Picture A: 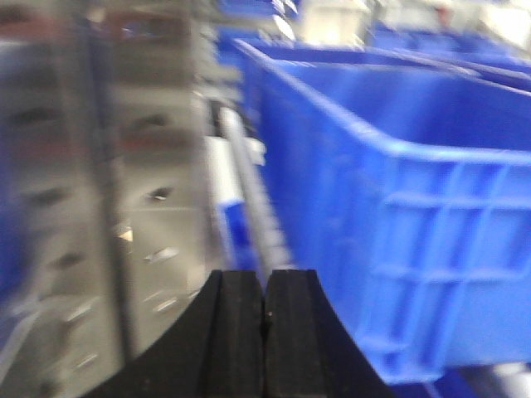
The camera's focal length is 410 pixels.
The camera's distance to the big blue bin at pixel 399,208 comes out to 22.9 cm.
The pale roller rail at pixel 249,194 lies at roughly 54.5 cm from the camera.
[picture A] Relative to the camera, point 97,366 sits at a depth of 31.2 cm.
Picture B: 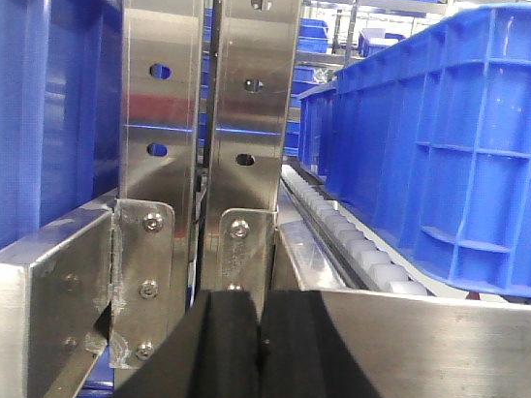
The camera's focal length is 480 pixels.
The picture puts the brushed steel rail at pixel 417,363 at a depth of 21.4 cm.
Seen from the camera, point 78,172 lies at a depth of 34.5 cm.
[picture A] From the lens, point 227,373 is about 7.5 cm away.
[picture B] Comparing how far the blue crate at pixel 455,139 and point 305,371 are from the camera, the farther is the blue crate at pixel 455,139.
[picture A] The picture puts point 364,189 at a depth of 25.0 cm.
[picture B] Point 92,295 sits 29.2 cm from the camera.
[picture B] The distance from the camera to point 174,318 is 31.8 cm.
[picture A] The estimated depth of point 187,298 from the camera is 29.8 cm.
